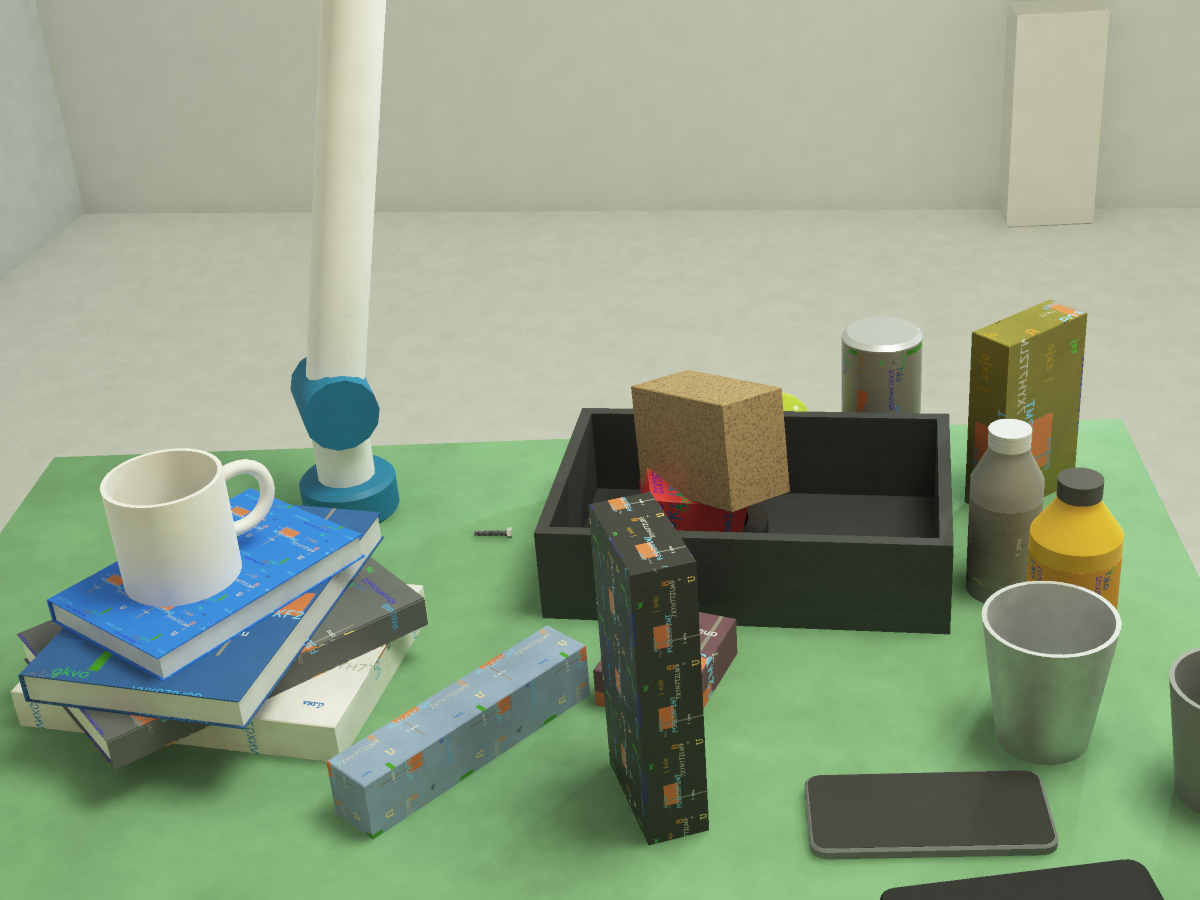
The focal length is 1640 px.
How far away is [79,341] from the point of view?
4.044m

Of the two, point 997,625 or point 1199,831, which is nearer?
point 1199,831

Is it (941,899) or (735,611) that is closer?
(941,899)

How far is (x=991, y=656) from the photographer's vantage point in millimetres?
1032

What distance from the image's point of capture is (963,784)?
1026mm

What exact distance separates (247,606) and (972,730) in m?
0.491

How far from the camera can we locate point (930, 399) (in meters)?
3.462

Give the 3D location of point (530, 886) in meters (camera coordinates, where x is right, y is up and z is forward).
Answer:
(-0.042, -0.262, 0.984)

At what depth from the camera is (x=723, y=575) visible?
118.9cm

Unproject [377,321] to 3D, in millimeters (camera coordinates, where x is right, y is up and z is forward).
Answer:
(-546, 315, 4026)

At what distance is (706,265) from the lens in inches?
165.24

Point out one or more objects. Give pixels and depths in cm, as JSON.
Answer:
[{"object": "cup", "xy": [1048, 686], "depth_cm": 100.9}, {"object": "bolt", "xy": [495, 533], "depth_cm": 133.8}]

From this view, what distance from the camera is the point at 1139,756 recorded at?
1.050 meters

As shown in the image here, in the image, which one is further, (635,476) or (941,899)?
(635,476)

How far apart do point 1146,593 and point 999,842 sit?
0.311m

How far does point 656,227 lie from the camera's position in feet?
14.630

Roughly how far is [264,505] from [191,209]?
385.9 centimetres

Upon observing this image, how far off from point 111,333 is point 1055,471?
3180 millimetres
